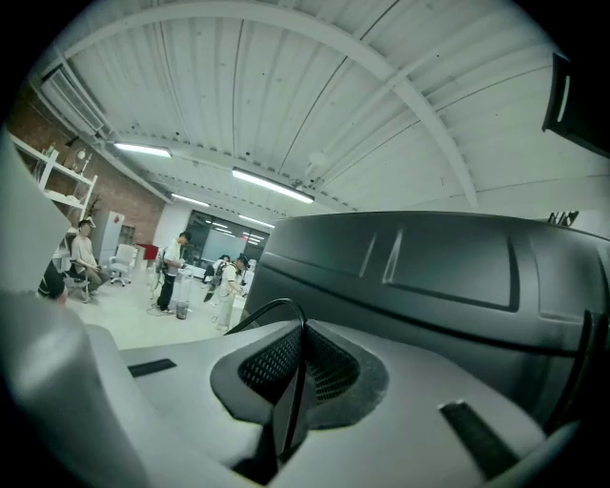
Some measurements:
Prompt: Pixel (x=433, y=207) is how far from the camera? In meters, please. Just the number.
Response: 1.63

Prompt: What's the depth to pixel (x=181, y=158)? In meters, please. Just the number.
Response: 2.02

Prompt: How far away from the viewer does pixel (x=336, y=254) sit? In meters, please. Just the number.
Response: 0.19

Prompt: Which is farther away in this picture, pixel (x=184, y=228) or pixel (x=249, y=314)?
Response: pixel (x=184, y=228)

Prompt: Depth reading at pixel (x=326, y=248)? In meters, please. Just the number.
Response: 0.21

